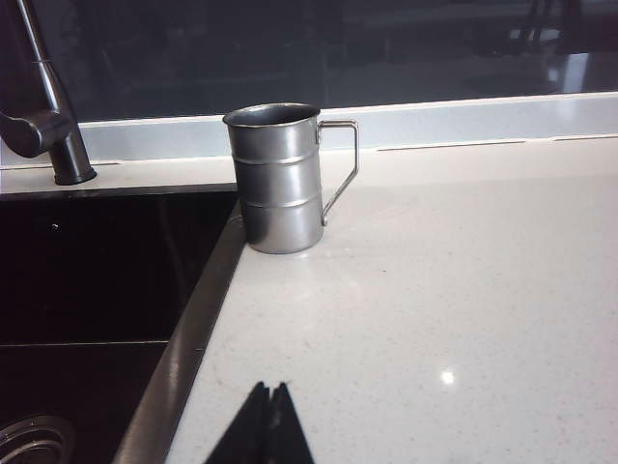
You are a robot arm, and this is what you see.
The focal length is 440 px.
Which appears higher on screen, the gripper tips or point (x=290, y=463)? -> the gripper tips
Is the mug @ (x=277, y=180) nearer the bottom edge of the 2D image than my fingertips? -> no
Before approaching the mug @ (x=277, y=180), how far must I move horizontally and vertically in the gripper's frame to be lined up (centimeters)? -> left by 2.3 centimetres, down by 5.6 centimetres
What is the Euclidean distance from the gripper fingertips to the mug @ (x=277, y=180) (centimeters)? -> 24.0 centimetres
